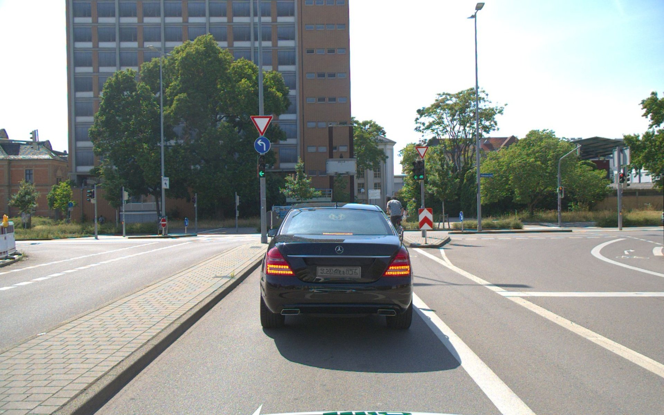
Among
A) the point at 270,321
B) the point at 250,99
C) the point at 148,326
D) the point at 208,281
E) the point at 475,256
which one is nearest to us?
the point at 270,321

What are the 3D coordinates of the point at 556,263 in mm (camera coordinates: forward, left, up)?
(14878, -5841, -1503)

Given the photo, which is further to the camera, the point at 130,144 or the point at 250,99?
the point at 250,99

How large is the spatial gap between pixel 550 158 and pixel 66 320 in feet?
156

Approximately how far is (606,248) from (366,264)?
15.8 m

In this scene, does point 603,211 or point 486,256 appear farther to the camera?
point 603,211

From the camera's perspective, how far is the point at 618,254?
680 inches

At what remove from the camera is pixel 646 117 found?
5518cm

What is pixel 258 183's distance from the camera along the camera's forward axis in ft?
202

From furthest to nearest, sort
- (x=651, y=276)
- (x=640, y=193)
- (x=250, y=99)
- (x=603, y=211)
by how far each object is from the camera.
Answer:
(x=640, y=193)
(x=250, y=99)
(x=603, y=211)
(x=651, y=276)

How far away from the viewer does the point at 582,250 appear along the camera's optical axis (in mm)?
18252

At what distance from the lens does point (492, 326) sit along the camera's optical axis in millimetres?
7092

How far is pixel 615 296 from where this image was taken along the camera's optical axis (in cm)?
957

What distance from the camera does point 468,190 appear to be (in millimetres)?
68591

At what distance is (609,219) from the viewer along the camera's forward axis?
44.3 m

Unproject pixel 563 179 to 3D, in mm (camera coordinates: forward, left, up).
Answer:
(49233, -19902, 2052)

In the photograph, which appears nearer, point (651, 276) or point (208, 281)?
point (208, 281)

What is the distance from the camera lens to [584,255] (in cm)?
1712

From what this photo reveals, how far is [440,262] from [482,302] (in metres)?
6.23

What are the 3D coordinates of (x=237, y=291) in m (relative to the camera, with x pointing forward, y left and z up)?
(9.80, 1.76, -1.46)

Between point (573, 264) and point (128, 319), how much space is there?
39.0 ft

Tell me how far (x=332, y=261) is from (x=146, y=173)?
52682 mm

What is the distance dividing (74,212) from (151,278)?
2696 inches
